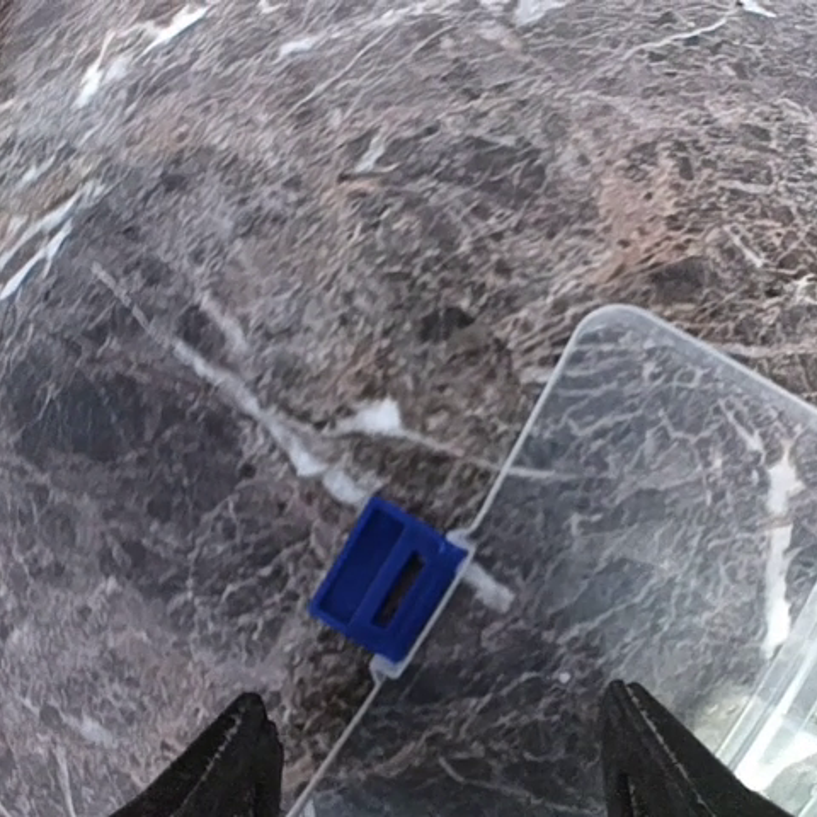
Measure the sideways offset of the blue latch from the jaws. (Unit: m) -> Left: 0.01 metres
